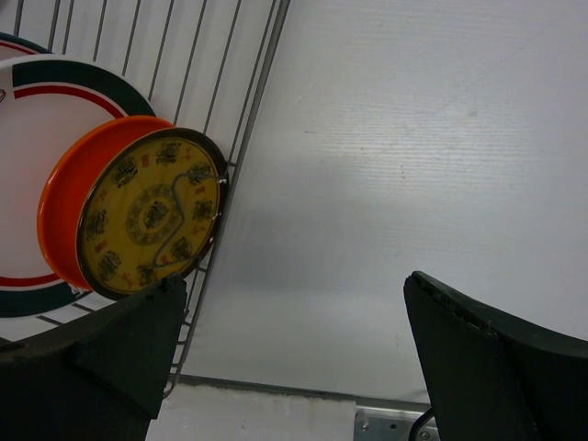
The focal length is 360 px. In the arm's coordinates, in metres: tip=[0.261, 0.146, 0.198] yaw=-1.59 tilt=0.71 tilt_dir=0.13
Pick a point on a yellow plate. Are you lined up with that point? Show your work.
Yellow plate: at (152, 216)
Spot straight below the gripper: (322, 216)
Offset right in the picture: about -0.137 m
Offset up in the picture: about 0.009 m
Picture right, in the arm's axes = (cos(yaw), sin(yaw)) = (cos(-1.59), sin(-1.59)) = (-0.019, -1.000)
Picture up, in the arm's axes = (-sin(yaw), cos(yaw)) = (1.000, -0.019)
Move = offset right * picture right + offset up * picture up = -0.137 * (-0.019, -1.000) + 0.009 * (1.000, -0.019) = (0.012, 0.137) m
New position = tip + move = (0.261, 0.146) + (0.012, 0.137) = (0.273, 0.283) m
Distance to move = sqrt(0.012^2 + 0.137^2) = 0.138 m
Lined up (within 0.02 m)? 0.138 >= 0.02, so no
